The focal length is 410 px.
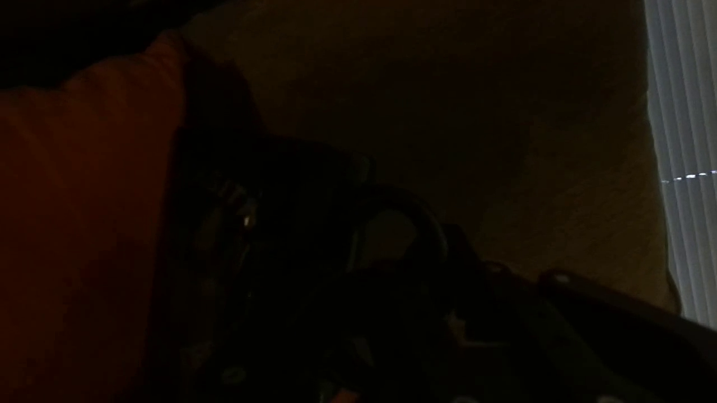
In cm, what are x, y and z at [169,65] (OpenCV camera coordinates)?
(-14.1, -10.1, 30.2)

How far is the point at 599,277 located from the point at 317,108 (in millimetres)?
354

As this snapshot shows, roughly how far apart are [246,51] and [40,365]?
28.1 centimetres

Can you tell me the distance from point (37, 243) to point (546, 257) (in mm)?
418

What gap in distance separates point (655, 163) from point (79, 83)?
1.725 ft

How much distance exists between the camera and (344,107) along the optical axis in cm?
37.0

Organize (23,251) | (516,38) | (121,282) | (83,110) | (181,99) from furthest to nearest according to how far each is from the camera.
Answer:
(516,38) → (181,99) → (83,110) → (121,282) → (23,251)

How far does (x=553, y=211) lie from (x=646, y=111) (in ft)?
0.461

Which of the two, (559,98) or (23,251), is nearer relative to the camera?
(23,251)

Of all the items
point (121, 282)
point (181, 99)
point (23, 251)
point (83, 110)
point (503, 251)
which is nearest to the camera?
point (23, 251)

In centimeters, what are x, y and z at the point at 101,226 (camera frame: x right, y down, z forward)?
(-13.2, 1.2, 20.9)

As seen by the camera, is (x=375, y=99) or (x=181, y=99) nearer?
(x=181, y=99)

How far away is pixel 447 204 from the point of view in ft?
1.304

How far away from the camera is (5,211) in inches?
7.06

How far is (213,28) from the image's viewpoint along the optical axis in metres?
0.363

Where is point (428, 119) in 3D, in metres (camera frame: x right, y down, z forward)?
(0.061, -0.076, 0.373)

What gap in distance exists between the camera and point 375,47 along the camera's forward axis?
0.358 m

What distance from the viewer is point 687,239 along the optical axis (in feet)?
2.672

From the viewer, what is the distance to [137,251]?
22.0cm

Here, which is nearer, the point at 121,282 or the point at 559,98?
the point at 121,282

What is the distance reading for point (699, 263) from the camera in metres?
0.823

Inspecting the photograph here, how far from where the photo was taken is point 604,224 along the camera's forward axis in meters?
0.431

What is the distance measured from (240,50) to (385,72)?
5.09 inches
